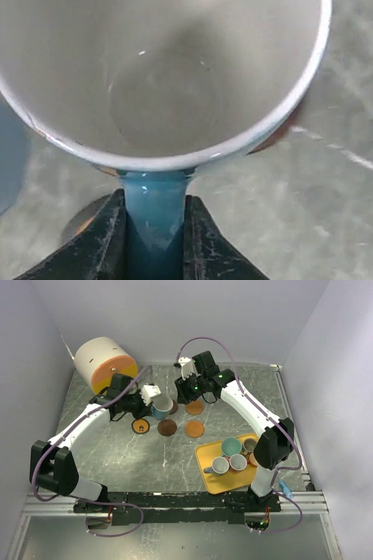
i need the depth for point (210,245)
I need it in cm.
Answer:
10 centimetres.
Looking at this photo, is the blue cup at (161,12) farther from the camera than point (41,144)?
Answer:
No
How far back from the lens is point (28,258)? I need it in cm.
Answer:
It's roughly 31 centimetres from the lens.
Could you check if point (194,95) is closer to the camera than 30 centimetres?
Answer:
Yes
